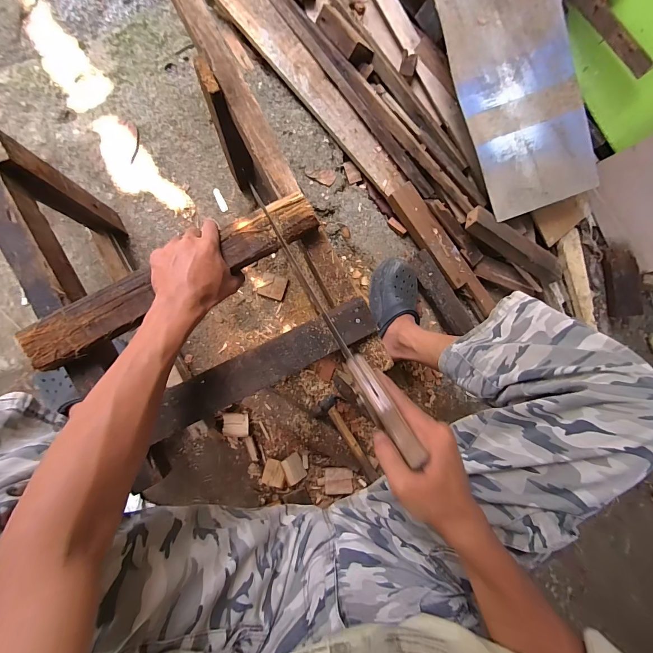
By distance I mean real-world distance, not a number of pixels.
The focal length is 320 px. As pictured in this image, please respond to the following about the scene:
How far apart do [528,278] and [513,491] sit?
620 mm

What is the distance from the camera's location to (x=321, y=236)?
488 millimetres

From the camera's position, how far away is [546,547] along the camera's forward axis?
1.132 ft

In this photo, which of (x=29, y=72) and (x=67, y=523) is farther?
(x=29, y=72)

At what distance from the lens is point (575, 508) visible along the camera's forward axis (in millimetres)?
346

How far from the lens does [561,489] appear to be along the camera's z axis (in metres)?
0.351

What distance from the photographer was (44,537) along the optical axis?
0.230 metres

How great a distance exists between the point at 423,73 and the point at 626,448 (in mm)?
923

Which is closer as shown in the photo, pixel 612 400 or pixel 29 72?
pixel 612 400

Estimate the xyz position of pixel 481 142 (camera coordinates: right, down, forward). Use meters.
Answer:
(0.354, -0.419, 0.733)

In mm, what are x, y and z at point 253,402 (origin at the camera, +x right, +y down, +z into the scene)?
(-172, 179, 755)

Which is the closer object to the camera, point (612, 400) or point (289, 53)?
point (612, 400)

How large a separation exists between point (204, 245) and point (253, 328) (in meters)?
0.432

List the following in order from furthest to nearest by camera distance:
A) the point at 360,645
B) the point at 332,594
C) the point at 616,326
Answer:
the point at 616,326, the point at 332,594, the point at 360,645

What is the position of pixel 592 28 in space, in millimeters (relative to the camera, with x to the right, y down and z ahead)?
(614, -686, 742)

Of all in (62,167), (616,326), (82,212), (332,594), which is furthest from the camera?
(616,326)

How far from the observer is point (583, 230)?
2.962ft

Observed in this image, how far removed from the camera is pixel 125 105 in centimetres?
77.7

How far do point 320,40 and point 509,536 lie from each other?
104.9 cm

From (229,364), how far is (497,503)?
377 mm

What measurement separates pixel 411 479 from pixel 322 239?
347 millimetres

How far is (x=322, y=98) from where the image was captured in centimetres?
80.0

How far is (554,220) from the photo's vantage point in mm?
865
